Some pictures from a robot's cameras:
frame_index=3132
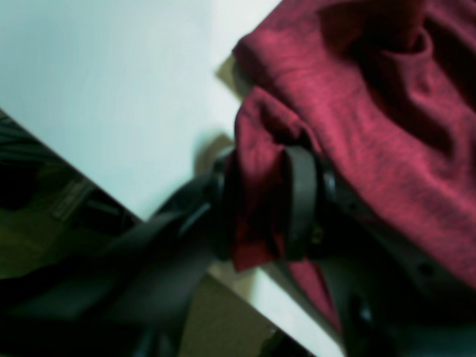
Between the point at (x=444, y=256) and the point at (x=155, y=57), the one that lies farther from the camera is the point at (x=155, y=57).
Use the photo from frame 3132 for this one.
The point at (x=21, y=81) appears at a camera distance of 143 mm.
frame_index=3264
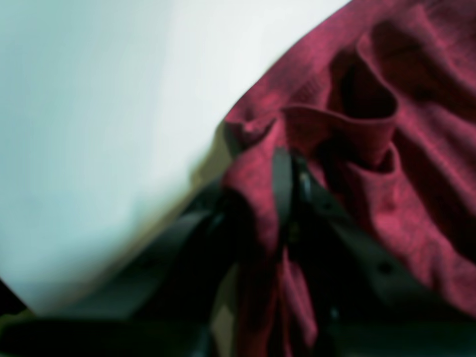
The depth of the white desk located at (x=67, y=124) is 124 mm.
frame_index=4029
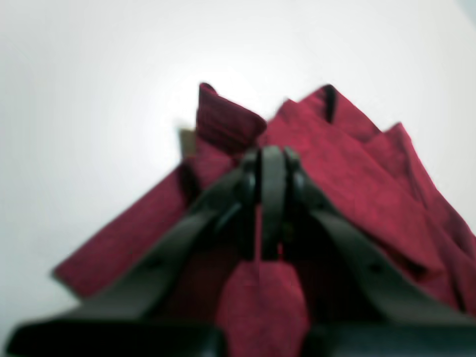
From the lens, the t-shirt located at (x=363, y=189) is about 198 mm away.
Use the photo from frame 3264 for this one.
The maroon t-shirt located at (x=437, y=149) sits 110 mm from the camera.
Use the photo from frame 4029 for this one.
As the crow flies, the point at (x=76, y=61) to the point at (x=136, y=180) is 73 mm.
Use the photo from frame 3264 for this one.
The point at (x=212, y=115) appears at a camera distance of 125 mm.
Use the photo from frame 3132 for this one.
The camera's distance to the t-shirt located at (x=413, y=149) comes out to 122 mm.
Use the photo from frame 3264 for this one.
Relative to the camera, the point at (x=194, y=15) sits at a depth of 127 mm.
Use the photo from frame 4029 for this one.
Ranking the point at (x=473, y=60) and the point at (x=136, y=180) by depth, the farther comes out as the point at (x=473, y=60).
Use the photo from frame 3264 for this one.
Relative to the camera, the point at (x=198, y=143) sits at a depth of 124 mm.
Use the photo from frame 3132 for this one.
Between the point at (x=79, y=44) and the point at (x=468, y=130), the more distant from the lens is the point at (x=79, y=44).
